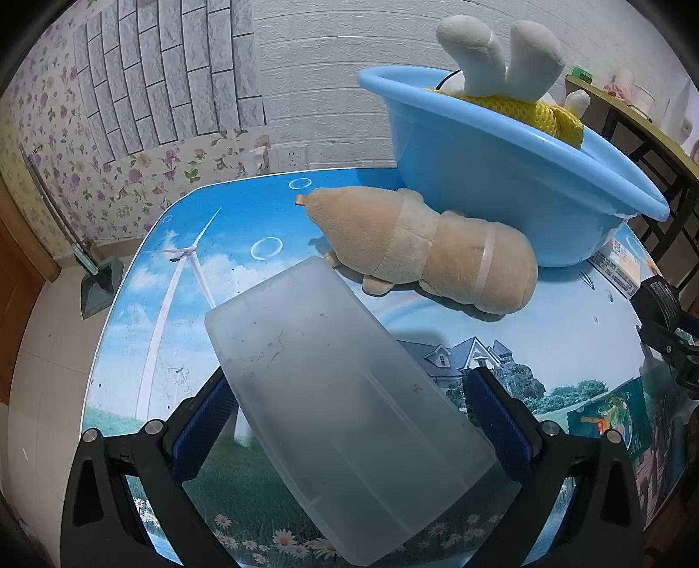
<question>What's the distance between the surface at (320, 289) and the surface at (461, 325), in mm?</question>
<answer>74 millimetres</answer>
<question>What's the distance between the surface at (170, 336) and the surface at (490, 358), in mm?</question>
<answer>172 millimetres</answer>
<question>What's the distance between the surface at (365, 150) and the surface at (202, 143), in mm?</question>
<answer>491 millimetres</answer>
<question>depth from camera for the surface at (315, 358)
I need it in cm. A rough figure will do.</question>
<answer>10 centimetres</answer>
